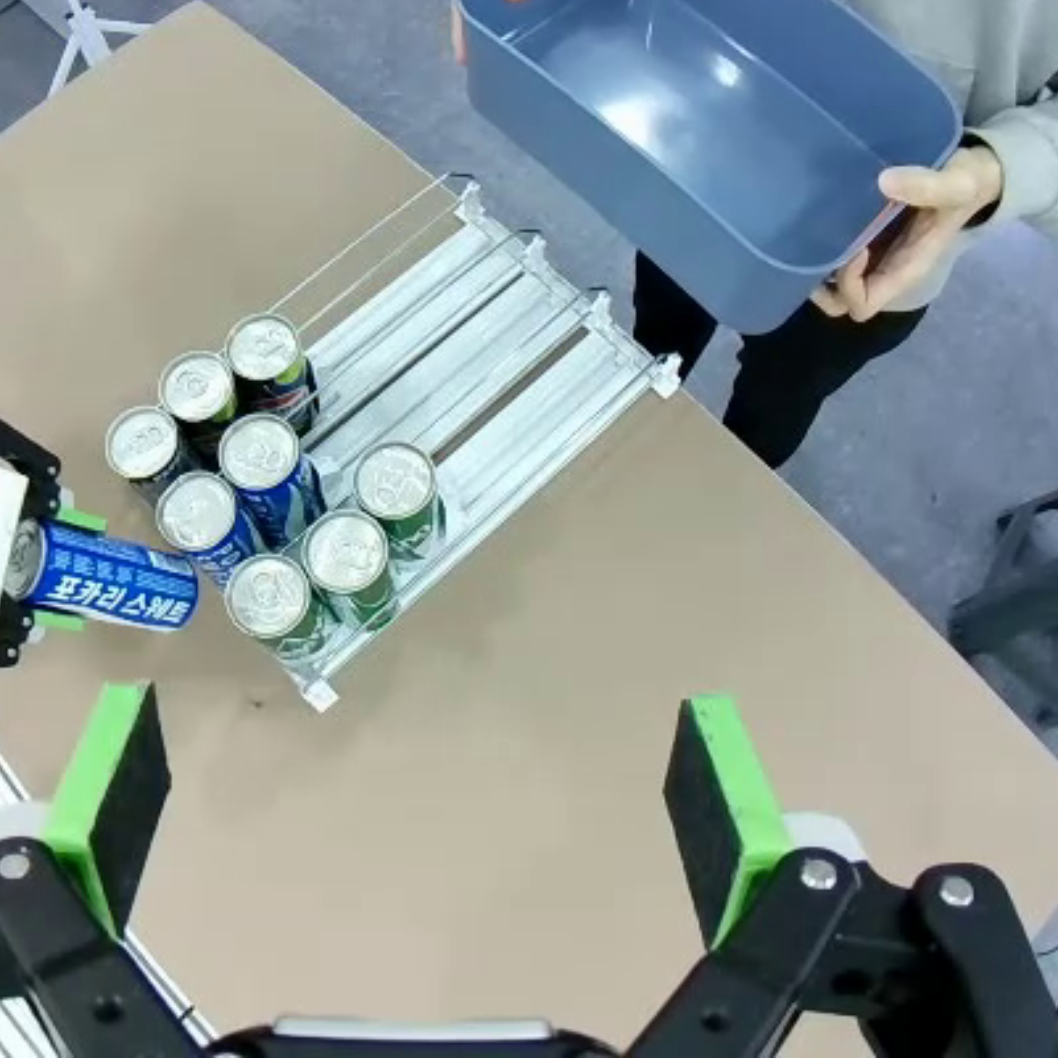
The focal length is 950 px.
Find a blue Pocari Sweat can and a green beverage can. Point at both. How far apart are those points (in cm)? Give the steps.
Blue Pocari Sweat can: pixel (77, 571), depth ≈ 51.3 cm
Green beverage can: pixel (278, 608), depth ≈ 55.5 cm
Gap in the image plane ≈ 11.2 cm
Depth gap = 55.5 - 51.3 = 4.2 cm
Straight-line distance = √(gap in the image plane² + depth gap²) = √(11.2² + 4.2²) = 12.0 cm
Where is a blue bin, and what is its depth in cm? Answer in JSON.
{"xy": [724, 109], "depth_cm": 58.7}
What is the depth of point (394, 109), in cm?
195.2
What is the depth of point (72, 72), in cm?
202.9
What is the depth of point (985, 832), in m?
0.591
